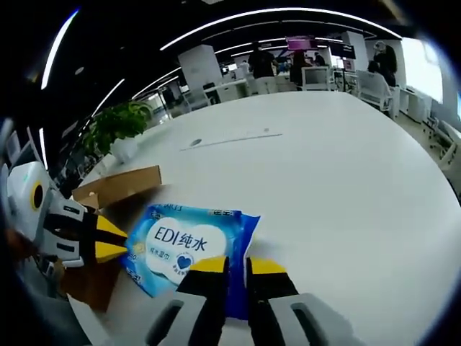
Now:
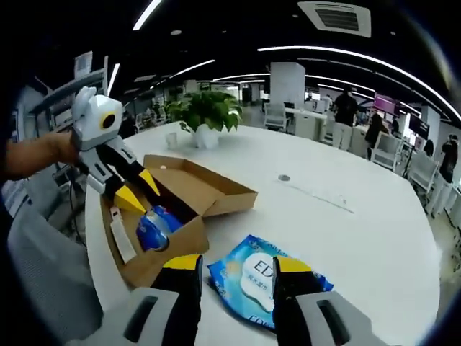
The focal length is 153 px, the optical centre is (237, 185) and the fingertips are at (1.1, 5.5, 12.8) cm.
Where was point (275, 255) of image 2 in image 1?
[175, 215]
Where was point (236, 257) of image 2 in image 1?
[138, 235]
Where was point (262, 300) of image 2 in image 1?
[167, 272]
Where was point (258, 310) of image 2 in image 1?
[169, 286]
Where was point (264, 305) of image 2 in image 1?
[170, 278]
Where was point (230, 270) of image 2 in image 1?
[137, 251]
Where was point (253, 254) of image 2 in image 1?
[154, 223]
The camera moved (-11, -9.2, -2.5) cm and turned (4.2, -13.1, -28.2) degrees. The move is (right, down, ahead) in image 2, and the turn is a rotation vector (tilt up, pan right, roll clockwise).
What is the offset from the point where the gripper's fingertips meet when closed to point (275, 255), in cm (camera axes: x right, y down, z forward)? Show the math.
Same point in image 1: (175, 215)
Lens distortion: too large to triangulate
Depth: about 21.8 cm
Right of the camera: about 6.0 cm
Down from the camera: about 11.0 cm
From the fingertips = (right, down, depth) - fingertips = (6.0, 11.0, 21.8) - (1.1, 5.5, 12.8) = (4.9, 5.5, 9.0) cm
Between the fingers? no
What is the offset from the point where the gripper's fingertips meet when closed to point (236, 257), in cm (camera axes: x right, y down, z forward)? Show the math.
Same point in image 1: (138, 235)
Lens distortion: too large to triangulate
Depth: about 21.6 cm
Right of the camera: about -0.1 cm
Down from the camera: about 11.0 cm
From the fingertips = (right, down, depth) - fingertips = (-0.1, 11.0, 21.6) - (1.1, 5.5, 12.8) = (-1.2, 5.5, 8.8) cm
Between the fingers? no
